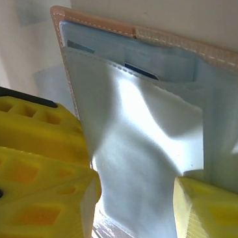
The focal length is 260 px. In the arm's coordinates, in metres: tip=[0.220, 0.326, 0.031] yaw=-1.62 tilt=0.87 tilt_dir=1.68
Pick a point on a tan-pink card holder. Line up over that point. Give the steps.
Tan-pink card holder: at (236, 59)
Where the gripper would land: (152, 177)
Gap right in the image ≈ 0.017 m
Gap up in the image ≈ 0.053 m
Image right, in the arm's axes = (cos(yaw), sin(yaw)) = (cos(-1.62), sin(-1.62)) = (-0.049, -0.999)
Image up, in the arm's axes = (-sin(yaw), cos(yaw)) = (0.999, -0.049)
Move = gap right × image right + gap up × image up = 0.017 × (-0.049, -0.999) + 0.053 × (0.999, -0.049) = (0.052, -0.020) m
Goal = tip + move = (0.220, 0.326) + (0.052, -0.020) = (0.272, 0.306) m
Distance to move = √(0.052² + (-0.020)²) = 0.056 m
Already lined up (within 0.02 m)? 0.056 ≥ 0.02, so no
